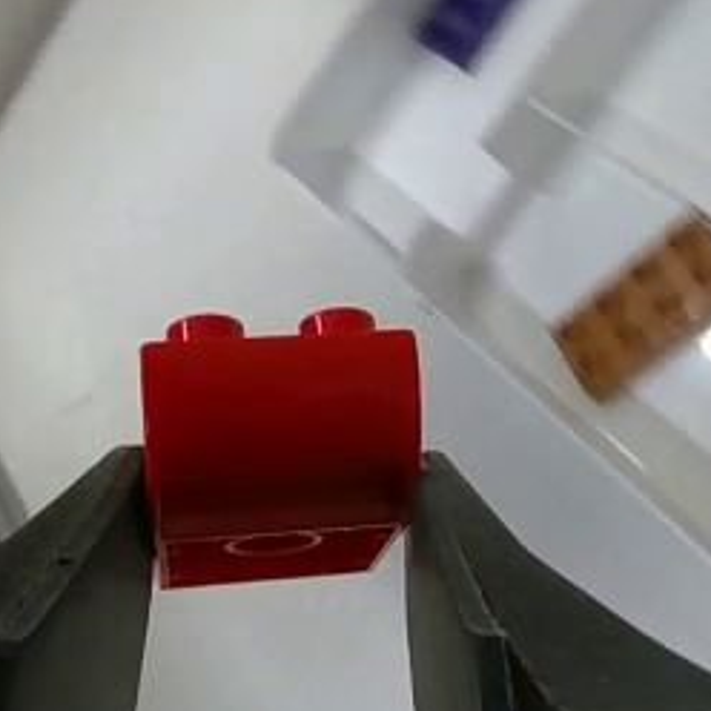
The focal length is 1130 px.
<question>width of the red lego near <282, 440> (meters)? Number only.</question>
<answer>0.031</answer>
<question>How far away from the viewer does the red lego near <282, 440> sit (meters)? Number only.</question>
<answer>0.128</answer>
